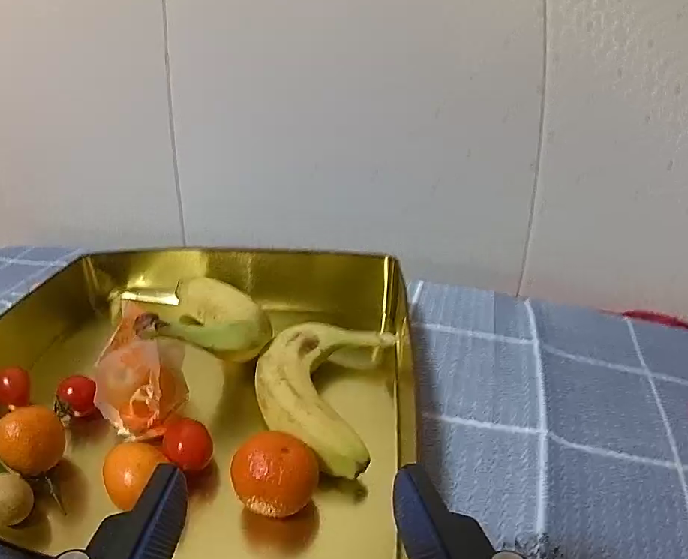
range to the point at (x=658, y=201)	37 cm
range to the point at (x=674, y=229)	38 cm
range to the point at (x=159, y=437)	22 cm
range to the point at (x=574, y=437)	24 cm
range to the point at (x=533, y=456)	23 cm
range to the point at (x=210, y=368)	30 cm
